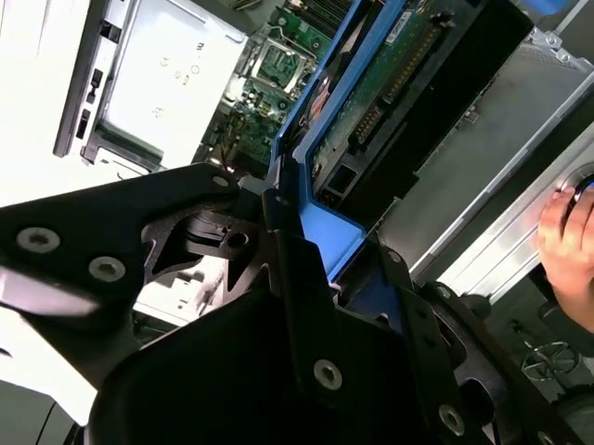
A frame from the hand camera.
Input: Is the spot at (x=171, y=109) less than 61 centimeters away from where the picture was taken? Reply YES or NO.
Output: YES.
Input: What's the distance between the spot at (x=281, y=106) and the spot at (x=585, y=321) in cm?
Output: 58.4 centimeters.
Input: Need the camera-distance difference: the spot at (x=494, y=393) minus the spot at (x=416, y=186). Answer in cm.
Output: -37.8 centimeters.
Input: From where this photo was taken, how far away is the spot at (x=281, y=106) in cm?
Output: 43.0 centimeters.
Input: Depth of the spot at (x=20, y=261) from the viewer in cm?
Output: 6.1 centimeters.
